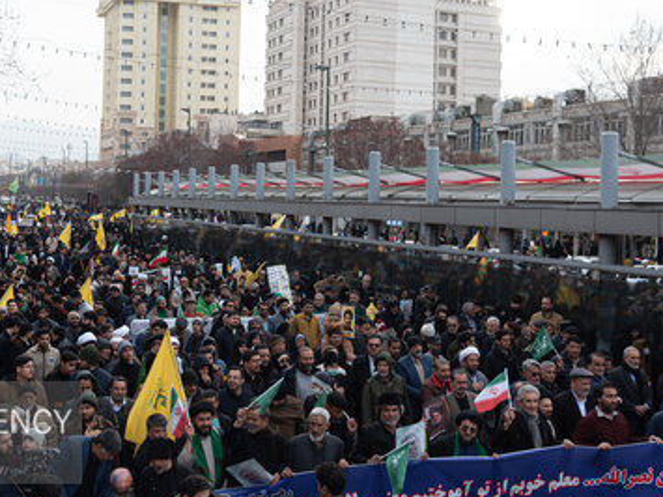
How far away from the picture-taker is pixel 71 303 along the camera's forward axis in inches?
599

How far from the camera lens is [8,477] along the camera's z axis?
6.50 m

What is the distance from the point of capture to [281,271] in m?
18.3

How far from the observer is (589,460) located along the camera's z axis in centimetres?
807

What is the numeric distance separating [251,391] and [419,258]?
459 inches

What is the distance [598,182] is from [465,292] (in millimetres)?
5010

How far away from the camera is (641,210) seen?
16.2 m

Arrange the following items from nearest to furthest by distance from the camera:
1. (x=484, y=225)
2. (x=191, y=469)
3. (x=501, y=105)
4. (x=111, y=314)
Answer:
(x=191, y=469) < (x=111, y=314) < (x=484, y=225) < (x=501, y=105)

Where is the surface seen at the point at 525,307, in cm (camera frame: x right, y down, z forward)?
(331, 100, 1724)

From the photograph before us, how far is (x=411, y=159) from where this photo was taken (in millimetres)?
69226

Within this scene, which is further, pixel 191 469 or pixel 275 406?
pixel 275 406

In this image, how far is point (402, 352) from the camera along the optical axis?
41.5 feet

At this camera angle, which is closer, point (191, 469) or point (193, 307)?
point (191, 469)

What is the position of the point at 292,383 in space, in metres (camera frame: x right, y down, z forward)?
(-0.39, 1.34, 9.80)

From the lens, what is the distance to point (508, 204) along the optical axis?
19.7m

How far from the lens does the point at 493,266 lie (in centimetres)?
1834

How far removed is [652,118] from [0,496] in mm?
43767

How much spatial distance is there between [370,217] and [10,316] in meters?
14.3

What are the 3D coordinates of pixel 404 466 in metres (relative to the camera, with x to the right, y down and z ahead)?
(0.52, 1.57, 7.22)

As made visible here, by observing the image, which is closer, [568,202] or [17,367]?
[17,367]

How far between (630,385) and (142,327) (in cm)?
649

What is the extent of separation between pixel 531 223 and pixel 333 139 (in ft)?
192

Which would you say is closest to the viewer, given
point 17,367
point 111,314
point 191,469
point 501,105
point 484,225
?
point 191,469
